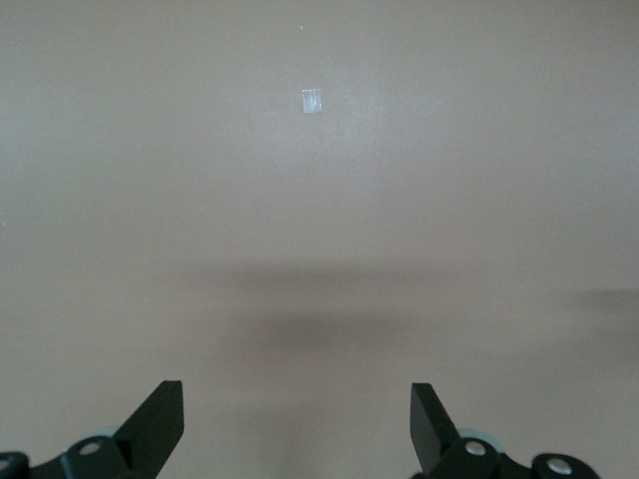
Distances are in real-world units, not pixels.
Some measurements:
**How long would a straight line from pixel (477, 48) to pixel (505, 227) be? Tell me briefly.**
They're about 24.3 centimetres apart.

**Determine the distance from pixel (560, 190) to pixel (334, 84). Tell me briefly.**
I'd say 34.3 centimetres.

**What's the length of the vector from pixel (297, 292) to pixel (15, 406)? Tell me briefly.**
Best guess: 48.4 centimetres.

